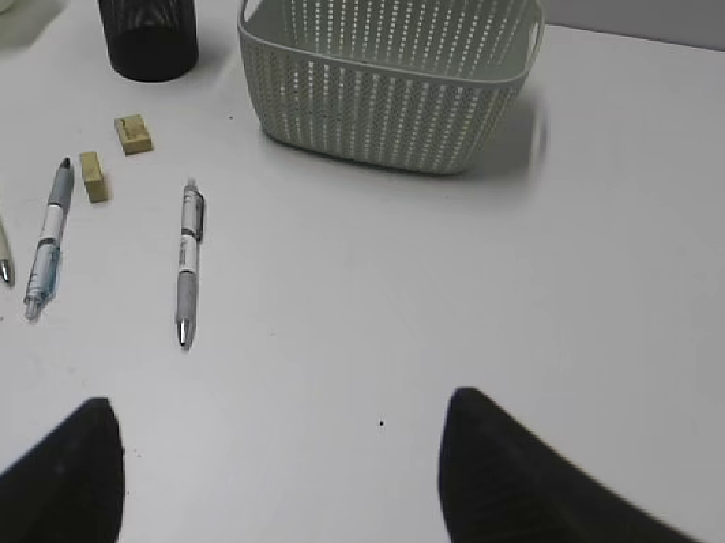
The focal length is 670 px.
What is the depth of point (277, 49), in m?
0.446
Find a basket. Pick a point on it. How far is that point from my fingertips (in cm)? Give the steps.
Where the fingertips would meet: pixel (285, 441), depth ≈ 12.1 cm
Basket: pixel (405, 85), depth ≈ 43.5 cm
Forward = object depth − fingertip depth = 43.5 − 12.1 = 31.4 cm
Right of the fingertips ≈ 7.5 cm
Down from the fingertips ≈ -16.5 cm
Distance = √(forward² + right² + down²) = √(31.4² + 7.5² + (-16.5)²) = 36.3 cm
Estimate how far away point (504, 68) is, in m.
0.520
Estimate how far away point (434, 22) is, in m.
0.547
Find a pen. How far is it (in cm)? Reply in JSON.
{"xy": [45, 268], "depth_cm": 43.4}
